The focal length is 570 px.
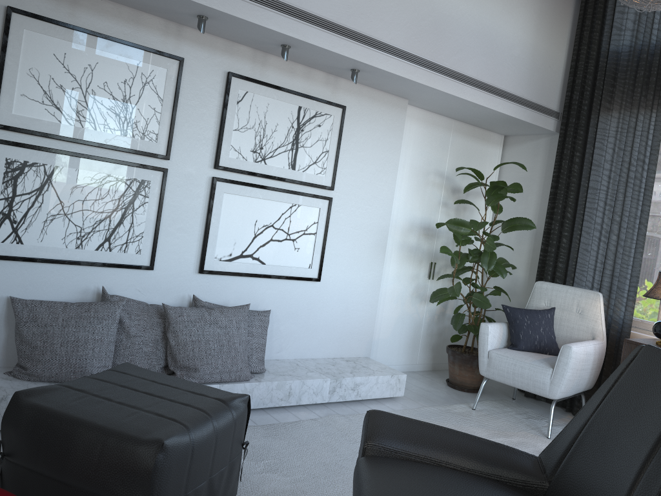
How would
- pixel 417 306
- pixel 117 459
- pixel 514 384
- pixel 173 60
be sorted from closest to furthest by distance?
1. pixel 117 459
2. pixel 173 60
3. pixel 514 384
4. pixel 417 306

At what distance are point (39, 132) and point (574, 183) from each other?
3.25 metres

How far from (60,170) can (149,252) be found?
0.57 m

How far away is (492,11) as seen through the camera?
3.64 m

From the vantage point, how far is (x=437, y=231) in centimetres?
424

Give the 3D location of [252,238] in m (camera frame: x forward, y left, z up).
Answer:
(3.22, 0.44, -0.08)

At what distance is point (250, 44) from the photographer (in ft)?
10.1

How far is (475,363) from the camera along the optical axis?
12.6 ft

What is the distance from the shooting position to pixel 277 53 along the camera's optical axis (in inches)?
125

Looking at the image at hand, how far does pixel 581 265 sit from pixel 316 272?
179 centimetres

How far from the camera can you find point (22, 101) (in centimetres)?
250

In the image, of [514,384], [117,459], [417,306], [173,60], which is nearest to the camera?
[117,459]

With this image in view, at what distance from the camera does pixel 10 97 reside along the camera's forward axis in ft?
8.12

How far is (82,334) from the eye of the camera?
252 cm

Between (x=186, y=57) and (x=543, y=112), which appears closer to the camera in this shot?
(x=186, y=57)

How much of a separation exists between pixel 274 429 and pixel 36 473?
1.25 metres

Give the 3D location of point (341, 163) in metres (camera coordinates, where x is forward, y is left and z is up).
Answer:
(3.54, -0.07, 0.38)

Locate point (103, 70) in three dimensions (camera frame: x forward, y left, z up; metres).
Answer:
(2.68, 1.06, 0.72)

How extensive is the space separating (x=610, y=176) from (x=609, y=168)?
6cm

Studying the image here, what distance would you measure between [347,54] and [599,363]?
235cm

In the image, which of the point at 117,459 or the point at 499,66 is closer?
the point at 117,459

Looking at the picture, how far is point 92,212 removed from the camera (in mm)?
2717

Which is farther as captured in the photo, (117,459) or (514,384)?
(514,384)
